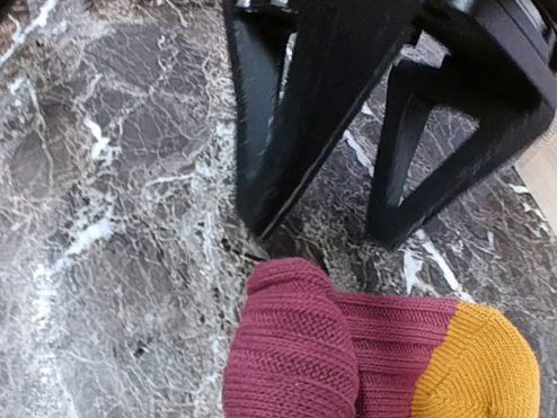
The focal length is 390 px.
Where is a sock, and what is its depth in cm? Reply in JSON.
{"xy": [291, 373], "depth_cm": 8.2}
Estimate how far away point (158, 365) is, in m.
0.110
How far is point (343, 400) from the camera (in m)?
0.084
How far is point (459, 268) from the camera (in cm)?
15.7
